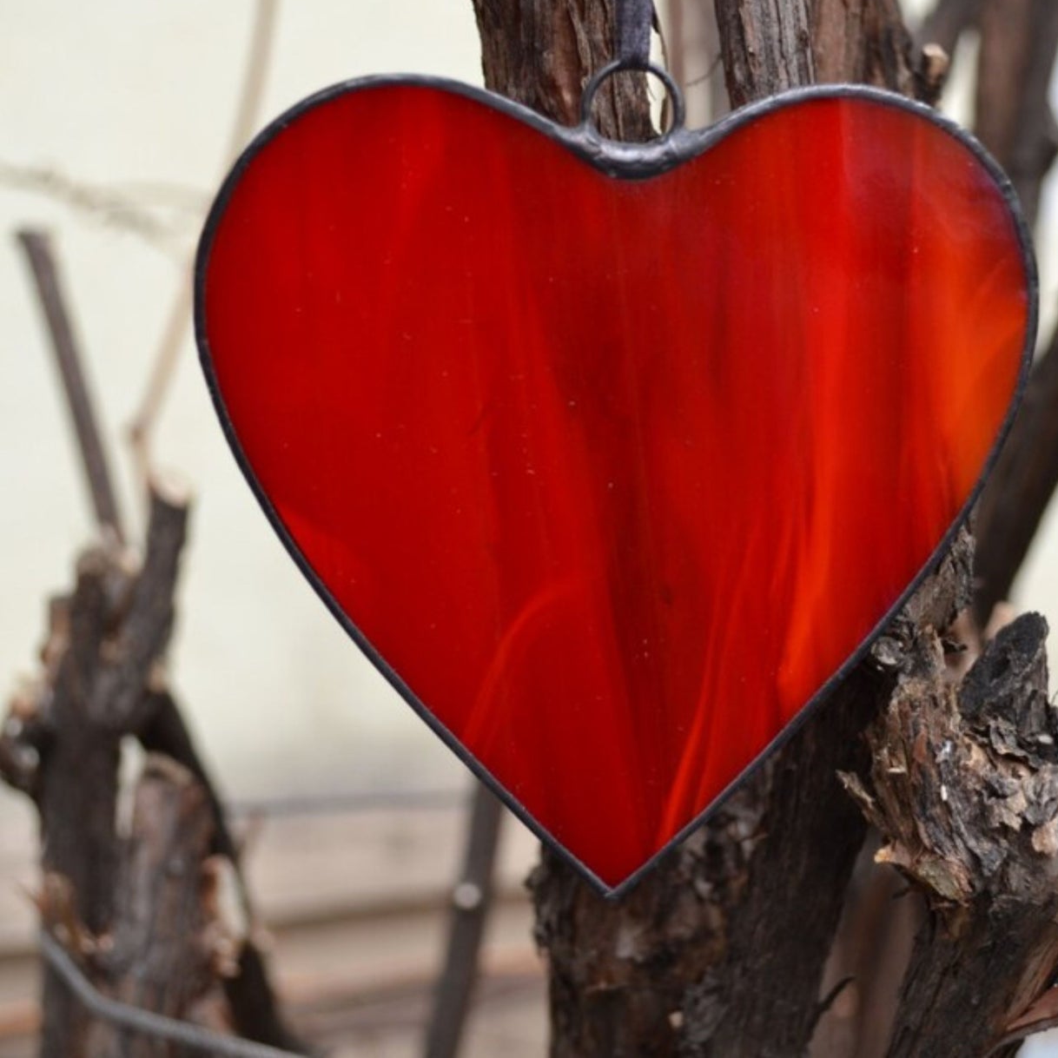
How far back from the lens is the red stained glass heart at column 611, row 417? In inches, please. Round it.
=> It's about 11 inches away.
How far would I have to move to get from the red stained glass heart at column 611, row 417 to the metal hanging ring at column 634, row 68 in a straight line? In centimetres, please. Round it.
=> Best guess: 4 centimetres.
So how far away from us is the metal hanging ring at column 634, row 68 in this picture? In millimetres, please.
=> Roughly 277 millimetres from the viewpoint.
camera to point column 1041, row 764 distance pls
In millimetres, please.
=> It's about 279 millimetres away.
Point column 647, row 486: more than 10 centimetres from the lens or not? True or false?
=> true
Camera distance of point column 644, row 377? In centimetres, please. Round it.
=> Maybe 28 centimetres.
